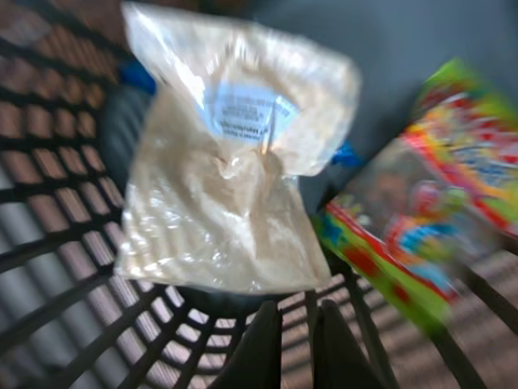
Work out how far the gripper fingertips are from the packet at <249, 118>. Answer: The packet at <249, 118> is located 6.7 inches from the end effector's fingertips.
